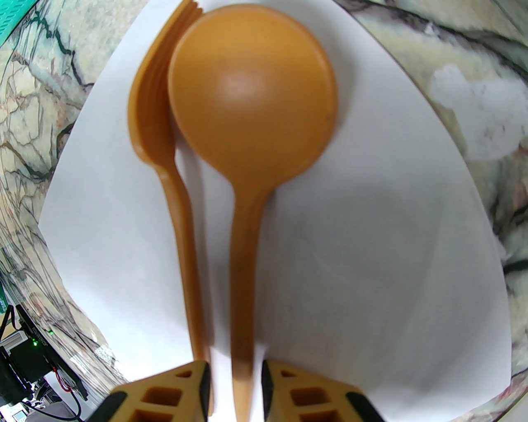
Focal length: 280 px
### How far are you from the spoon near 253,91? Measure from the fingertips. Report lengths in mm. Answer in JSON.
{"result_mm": 83}

